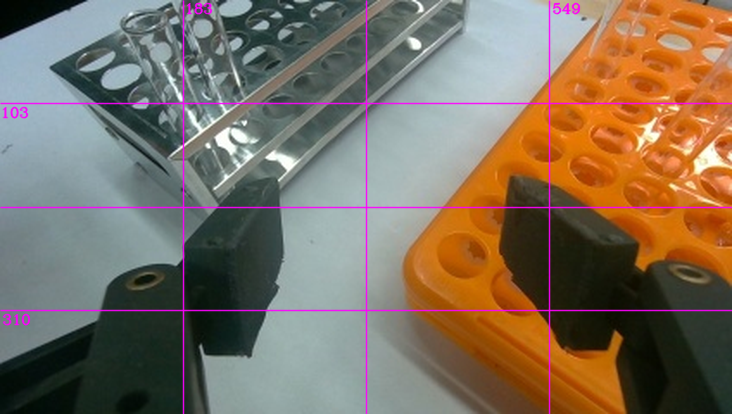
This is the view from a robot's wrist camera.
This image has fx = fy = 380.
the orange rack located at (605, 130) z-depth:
17.0 cm
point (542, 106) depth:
17.9 cm
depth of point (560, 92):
18.4 cm
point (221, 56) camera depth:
16.9 cm
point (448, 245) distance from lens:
14.4 cm
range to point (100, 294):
19.3 cm
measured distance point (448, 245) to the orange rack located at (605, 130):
9.7 cm
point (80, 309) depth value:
18.9 cm
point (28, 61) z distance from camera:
31.5 cm
